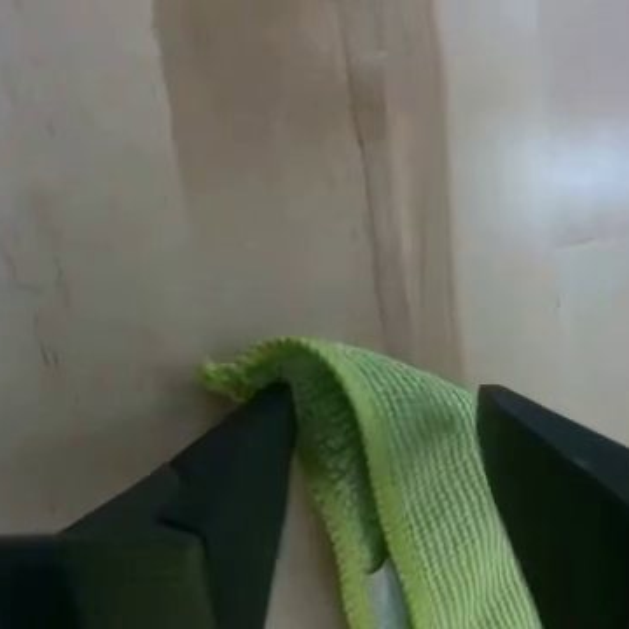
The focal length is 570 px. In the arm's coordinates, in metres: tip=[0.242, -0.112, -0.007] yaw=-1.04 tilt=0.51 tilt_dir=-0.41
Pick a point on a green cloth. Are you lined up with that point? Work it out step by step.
Green cloth: at (390, 462)
Going straight down, the gripper lands at: (399, 413)
Gap right in the picture ≈ -0.003 m
Gap up in the picture ≈ -0.009 m
Picture right, in the arm's axes = (cos(yaw), sin(yaw)) = (cos(-1.04), sin(-1.04)) = (0.506, -0.862)
Picture up, in the arm's axes = (-sin(yaw), cos(yaw)) = (0.862, 0.506)
Move = gap right × picture right + gap up × picture up = -0.003 × (0.506, -0.862) + (-0.009) × (0.862, 0.506) = (-0.009, -0.002) m
New position = tip + move = (0.242, -0.112) + (-0.009, -0.002) = (0.233, -0.114) m
Length of the move = √((-0.009)² + (-0.002)²) = 0.009 m
Lined up (within 0.02 m)? 0.009 < 0.02, so yes
